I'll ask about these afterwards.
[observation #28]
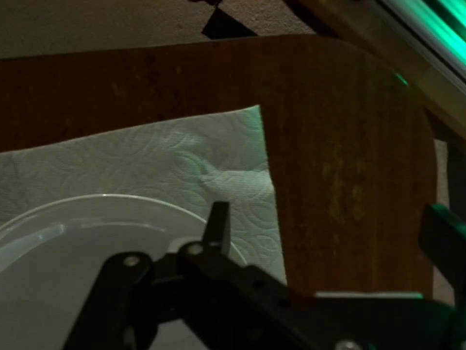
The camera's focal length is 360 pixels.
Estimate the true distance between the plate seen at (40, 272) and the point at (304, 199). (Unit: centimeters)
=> Approximately 21.0 cm.
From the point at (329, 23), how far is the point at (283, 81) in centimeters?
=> Close to 7.4 cm.
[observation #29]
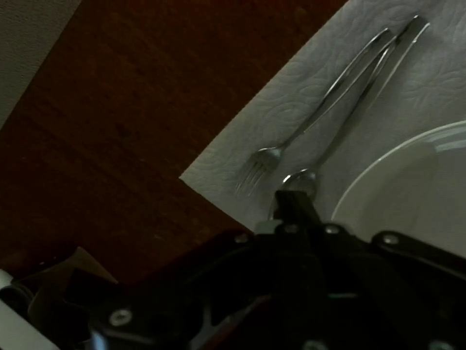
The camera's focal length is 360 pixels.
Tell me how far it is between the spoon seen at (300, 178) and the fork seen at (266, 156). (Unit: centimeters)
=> Just about 3.9 cm.
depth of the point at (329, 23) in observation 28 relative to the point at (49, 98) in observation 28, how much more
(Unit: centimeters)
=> 4.5 cm behind.
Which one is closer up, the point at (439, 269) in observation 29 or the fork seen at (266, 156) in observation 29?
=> The point at (439, 269) in observation 29 is closer.
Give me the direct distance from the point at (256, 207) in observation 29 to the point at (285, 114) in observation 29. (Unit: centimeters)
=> ~9.7 cm
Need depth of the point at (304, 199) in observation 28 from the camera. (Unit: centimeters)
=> It's 29.6 cm away.
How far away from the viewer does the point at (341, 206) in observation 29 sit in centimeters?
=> Somewhere near 32.2 cm.
